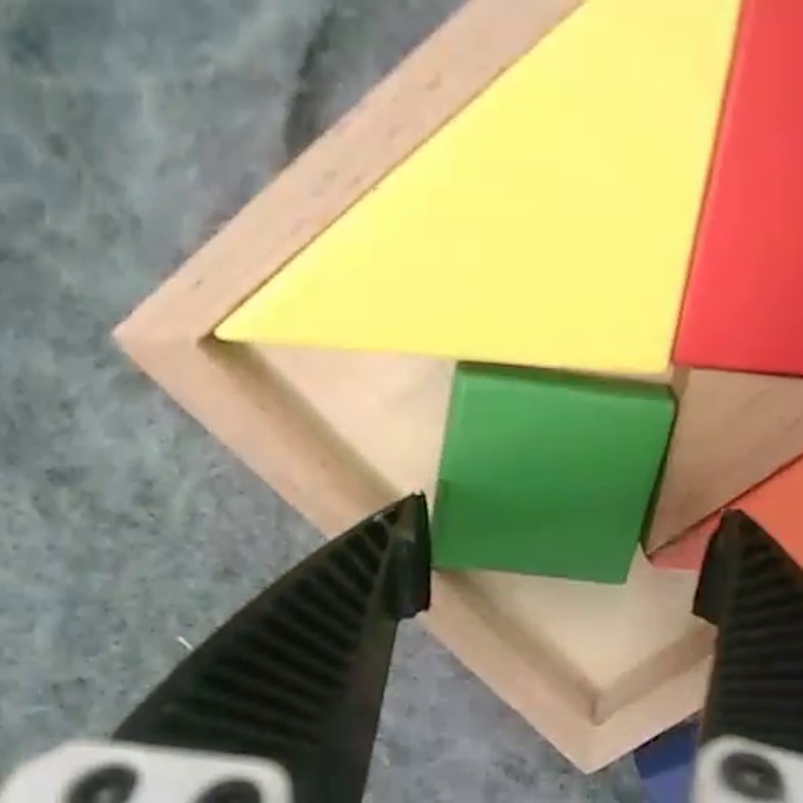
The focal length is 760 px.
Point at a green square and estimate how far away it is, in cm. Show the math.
Pixel: (552, 455)
Endpoints: (441, 463), (652, 488)
Apparent size = √((652 − 441)² + (488 − 463)²) = 212 px
True size ≈ 3.6 cm
Depth = focal length × true size / apparent size = 760 × 3.6 / 212 = 12.9 cm
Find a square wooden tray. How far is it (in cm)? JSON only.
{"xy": [601, 664], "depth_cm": 15.5}
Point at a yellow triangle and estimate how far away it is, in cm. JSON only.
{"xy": [526, 241], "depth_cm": 11.2}
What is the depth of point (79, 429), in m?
0.134
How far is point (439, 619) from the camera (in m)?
0.141
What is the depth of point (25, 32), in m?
0.111
